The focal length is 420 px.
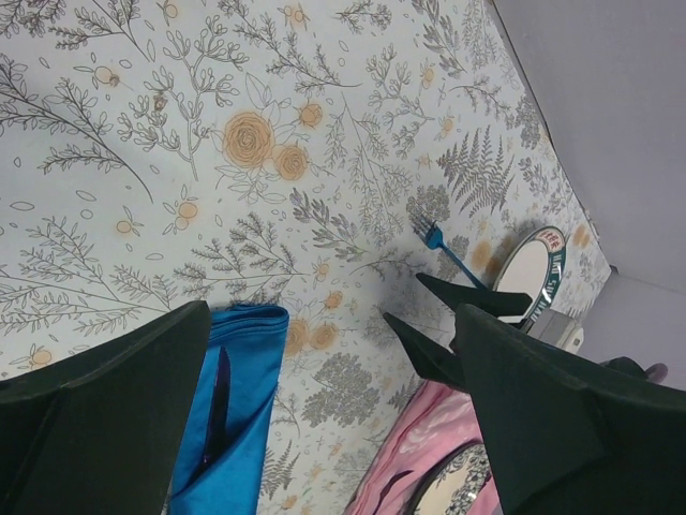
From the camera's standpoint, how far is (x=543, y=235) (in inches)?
23.64

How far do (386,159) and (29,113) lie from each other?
0.879ft

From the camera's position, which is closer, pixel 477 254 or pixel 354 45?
pixel 354 45

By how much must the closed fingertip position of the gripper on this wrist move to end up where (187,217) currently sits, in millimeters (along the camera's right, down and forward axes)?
(-101, -49, 143)

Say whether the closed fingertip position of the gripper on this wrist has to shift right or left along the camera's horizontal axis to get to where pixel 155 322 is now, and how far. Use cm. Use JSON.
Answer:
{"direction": "left", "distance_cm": 4.9}

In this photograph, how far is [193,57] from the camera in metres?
0.26

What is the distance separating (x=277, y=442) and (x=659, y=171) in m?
0.56

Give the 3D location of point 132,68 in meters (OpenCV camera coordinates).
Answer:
(-0.117, -0.112, 0.242)

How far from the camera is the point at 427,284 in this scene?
18.13 inches

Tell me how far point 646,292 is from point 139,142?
1014mm

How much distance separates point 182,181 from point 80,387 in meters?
0.23

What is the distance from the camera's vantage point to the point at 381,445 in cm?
55.4

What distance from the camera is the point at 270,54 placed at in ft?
0.95

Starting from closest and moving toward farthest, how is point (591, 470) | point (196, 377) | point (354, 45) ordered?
point (591, 470) → point (196, 377) → point (354, 45)

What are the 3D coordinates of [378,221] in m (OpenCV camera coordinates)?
(0.043, -0.039, 0.408)

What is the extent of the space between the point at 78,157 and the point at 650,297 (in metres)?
1.04

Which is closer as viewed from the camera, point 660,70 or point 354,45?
point 354,45

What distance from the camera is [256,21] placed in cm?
27.6

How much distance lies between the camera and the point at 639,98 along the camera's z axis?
0.43 m

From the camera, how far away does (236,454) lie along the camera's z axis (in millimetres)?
368

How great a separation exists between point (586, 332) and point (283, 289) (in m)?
0.83

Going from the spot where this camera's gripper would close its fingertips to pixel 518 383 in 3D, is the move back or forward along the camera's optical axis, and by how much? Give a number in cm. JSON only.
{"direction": "back", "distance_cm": 5.1}

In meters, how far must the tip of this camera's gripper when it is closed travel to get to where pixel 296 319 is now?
0.24

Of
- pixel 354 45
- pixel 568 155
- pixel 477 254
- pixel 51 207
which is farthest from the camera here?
pixel 568 155

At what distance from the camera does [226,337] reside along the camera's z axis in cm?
33.0

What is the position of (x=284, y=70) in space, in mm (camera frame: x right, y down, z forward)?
(-36, -136, 298)

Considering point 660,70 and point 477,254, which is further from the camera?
point 477,254
